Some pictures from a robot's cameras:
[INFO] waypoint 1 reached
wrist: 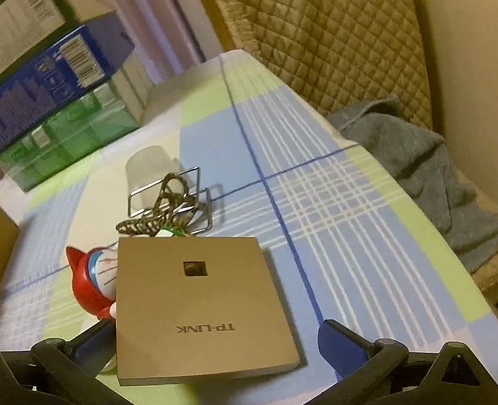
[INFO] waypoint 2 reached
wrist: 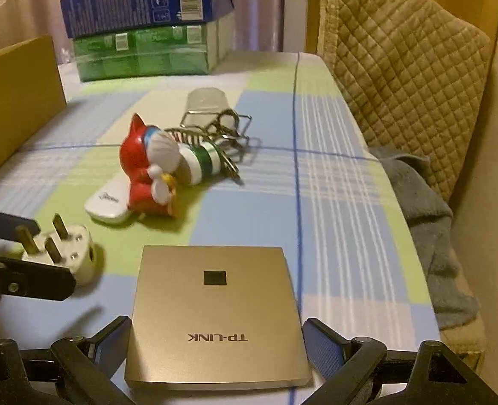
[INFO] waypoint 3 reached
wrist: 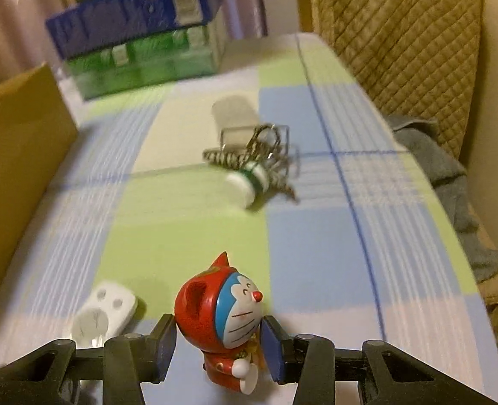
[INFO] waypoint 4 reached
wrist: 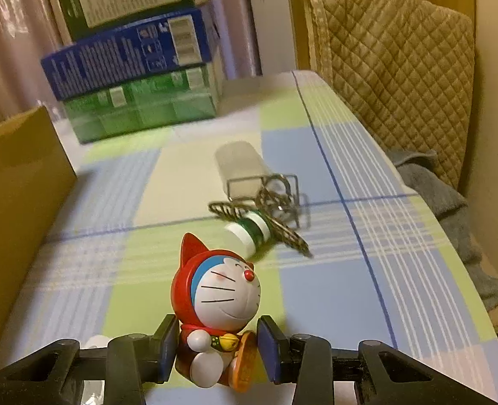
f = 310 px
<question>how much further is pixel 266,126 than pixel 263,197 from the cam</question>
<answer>6.6 inches</answer>
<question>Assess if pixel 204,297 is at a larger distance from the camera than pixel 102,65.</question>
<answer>No</answer>
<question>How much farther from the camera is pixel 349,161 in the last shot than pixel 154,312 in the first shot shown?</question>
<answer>9.6 inches</answer>
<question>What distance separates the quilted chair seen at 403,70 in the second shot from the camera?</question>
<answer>23.8 inches</answer>
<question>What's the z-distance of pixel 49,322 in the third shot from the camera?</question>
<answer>8.5 inches</answer>
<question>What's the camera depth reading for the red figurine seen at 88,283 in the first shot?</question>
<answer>6.4 inches</answer>
